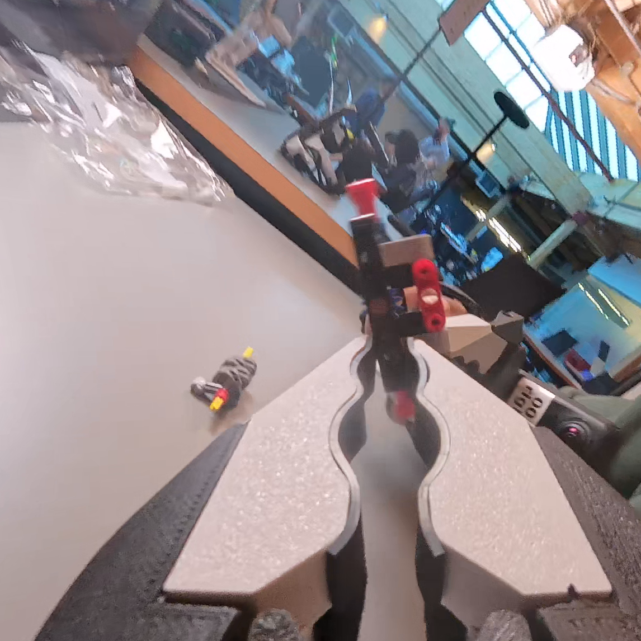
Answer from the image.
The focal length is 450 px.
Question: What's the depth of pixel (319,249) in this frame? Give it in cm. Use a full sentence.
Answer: Seen from the camera, pixel (319,249) lies at a depth of 72.8 cm.

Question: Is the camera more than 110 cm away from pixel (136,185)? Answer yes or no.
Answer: no

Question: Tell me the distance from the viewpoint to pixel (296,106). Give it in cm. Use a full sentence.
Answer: The distance from the camera to pixel (296,106) is 213.2 cm.

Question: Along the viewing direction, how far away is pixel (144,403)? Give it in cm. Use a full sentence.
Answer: The distance from the camera to pixel (144,403) is 25.7 cm.

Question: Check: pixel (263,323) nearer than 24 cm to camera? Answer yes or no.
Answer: no

